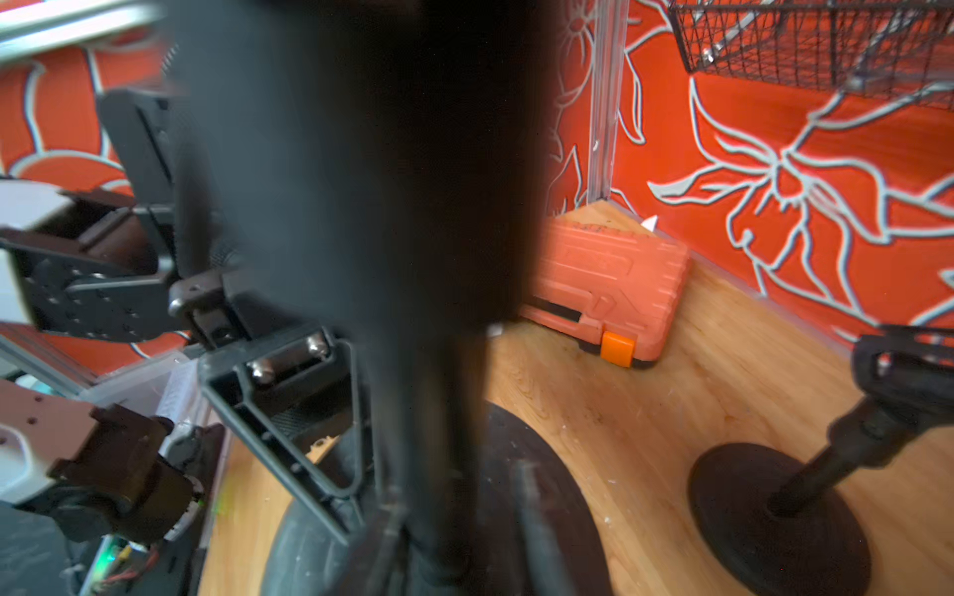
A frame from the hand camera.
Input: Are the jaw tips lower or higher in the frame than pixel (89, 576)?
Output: higher
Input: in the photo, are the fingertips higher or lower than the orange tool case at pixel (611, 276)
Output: lower
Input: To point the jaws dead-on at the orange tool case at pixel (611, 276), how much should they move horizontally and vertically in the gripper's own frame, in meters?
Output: right: 0.189 meters, then down: 0.094 meters
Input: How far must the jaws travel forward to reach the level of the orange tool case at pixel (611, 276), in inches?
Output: approximately 13.6 inches
